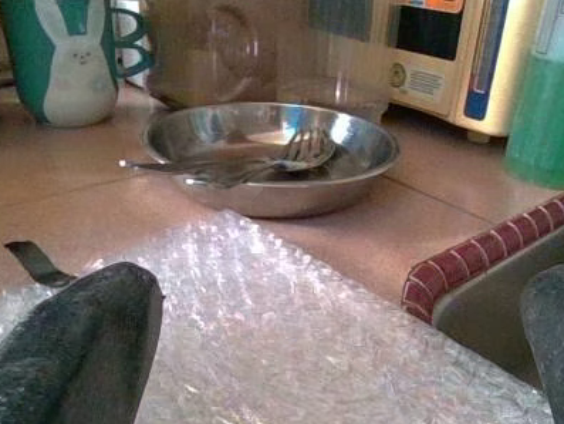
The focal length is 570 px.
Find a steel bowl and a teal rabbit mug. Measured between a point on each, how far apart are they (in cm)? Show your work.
Steel bowl: at (257, 128), depth ~ 42.9 cm
Teal rabbit mug: at (61, 41), depth ~ 41.7 cm
Offset across the image ~ 15.7 cm
Depth offset = 42.9 - 41.7 = 1.2 cm
Total distance = sqrt(offset across the image**2 + depth offset**2) = sqrt(15.7**2 + 1.2**2) = 15.7 cm
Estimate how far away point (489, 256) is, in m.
0.321
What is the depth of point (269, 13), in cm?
44.7
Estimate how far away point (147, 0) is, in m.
0.464
